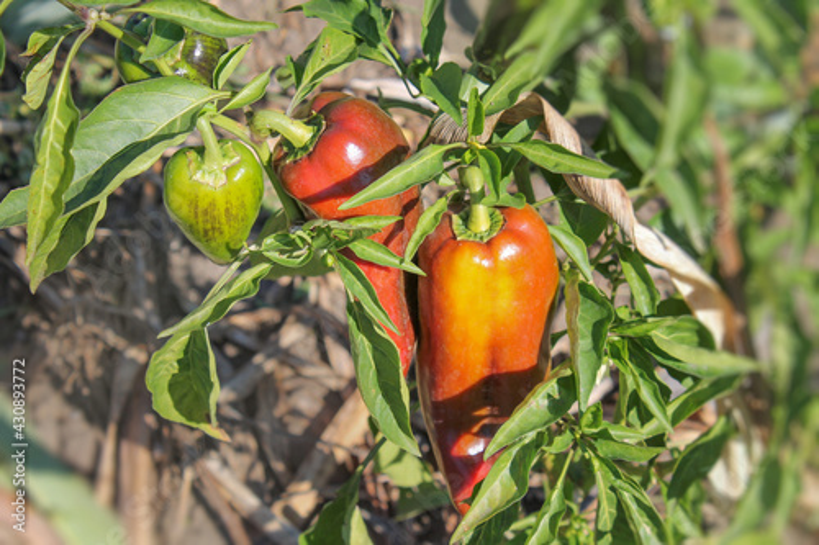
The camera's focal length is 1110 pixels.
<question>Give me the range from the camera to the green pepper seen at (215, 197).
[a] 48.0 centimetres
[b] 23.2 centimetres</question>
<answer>[a] 48.0 centimetres</answer>
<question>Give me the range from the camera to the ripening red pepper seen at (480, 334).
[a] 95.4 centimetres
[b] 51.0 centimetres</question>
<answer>[b] 51.0 centimetres</answer>
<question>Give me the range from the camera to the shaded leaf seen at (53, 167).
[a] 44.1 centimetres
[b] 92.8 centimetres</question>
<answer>[a] 44.1 centimetres</answer>
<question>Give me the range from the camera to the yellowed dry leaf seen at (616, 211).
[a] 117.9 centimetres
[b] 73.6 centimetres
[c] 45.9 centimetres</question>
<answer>[c] 45.9 centimetres</answer>
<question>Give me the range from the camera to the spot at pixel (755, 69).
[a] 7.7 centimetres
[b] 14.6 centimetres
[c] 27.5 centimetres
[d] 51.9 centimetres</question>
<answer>[c] 27.5 centimetres</answer>
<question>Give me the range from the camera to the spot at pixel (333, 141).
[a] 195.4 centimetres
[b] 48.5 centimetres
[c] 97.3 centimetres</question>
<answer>[b] 48.5 centimetres</answer>
